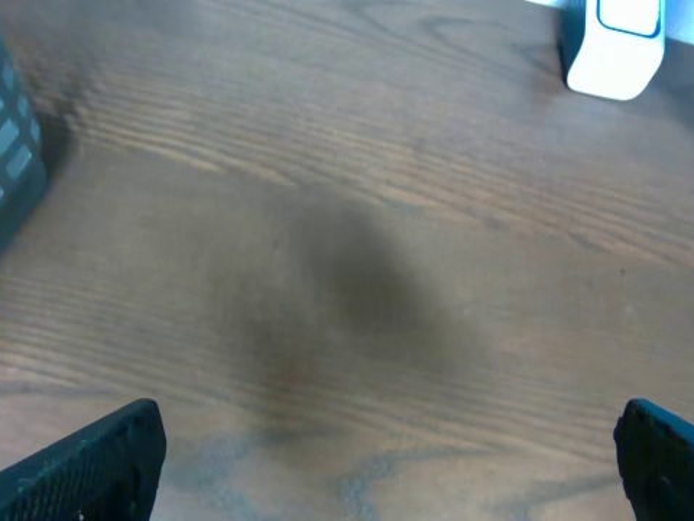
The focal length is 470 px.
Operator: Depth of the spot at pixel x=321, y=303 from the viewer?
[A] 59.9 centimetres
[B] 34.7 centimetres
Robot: B
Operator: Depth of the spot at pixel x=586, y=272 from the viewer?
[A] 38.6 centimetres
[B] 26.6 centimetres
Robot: A
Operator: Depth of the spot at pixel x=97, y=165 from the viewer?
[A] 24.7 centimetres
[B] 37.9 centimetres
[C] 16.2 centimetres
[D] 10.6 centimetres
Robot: B
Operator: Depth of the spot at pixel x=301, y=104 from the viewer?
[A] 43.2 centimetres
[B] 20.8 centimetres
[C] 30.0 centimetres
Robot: A
